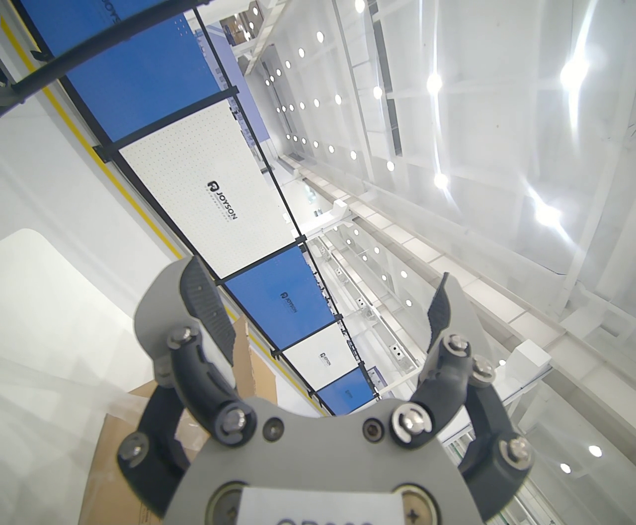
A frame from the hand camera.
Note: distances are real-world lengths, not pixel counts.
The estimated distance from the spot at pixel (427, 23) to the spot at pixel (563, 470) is 10.37 m.
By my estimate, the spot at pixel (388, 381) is 6.68 m from the camera.
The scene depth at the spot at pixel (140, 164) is 1.88 m.
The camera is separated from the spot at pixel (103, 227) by 1.45 m.
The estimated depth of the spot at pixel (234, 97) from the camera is 1.89 m.
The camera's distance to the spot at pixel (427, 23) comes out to 4.35 m.
